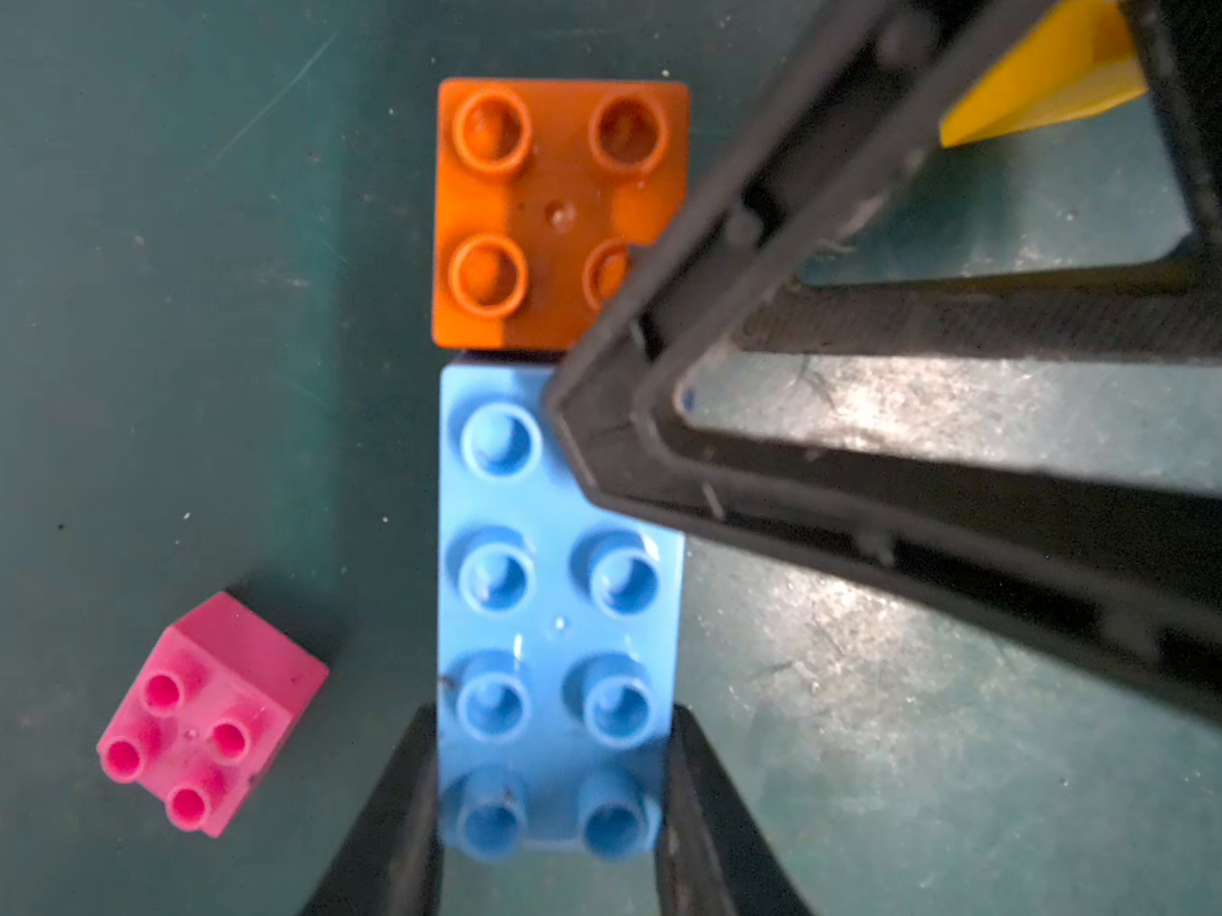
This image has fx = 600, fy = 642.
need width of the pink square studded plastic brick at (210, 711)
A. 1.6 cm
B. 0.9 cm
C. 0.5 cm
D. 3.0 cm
D.
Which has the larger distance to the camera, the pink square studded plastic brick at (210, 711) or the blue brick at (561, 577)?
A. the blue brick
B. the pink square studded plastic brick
B.
